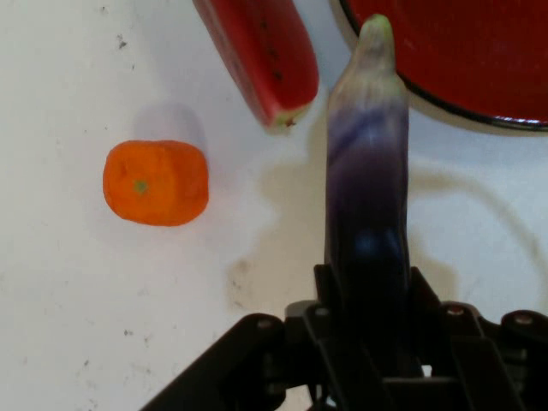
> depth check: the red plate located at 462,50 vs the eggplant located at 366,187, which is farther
the red plate
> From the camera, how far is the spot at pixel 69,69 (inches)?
approx. 15.1 inches
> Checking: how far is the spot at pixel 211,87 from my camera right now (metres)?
approx. 0.357 metres
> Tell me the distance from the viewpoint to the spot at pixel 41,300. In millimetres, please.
approx. 394 millimetres
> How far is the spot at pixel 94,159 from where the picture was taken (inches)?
approx. 15.0 inches
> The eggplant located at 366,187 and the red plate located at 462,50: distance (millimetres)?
approx. 200 millimetres
